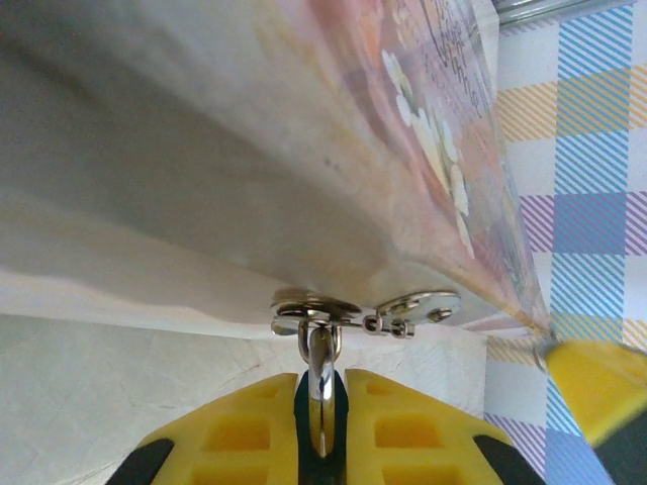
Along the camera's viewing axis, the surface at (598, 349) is 19cm out.
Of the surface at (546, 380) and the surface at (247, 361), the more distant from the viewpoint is the surface at (546, 380).
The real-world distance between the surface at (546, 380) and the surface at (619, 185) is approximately 30cm.
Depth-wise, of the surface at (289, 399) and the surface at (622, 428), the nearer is the surface at (289, 399).
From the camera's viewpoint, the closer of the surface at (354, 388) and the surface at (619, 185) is the surface at (354, 388).
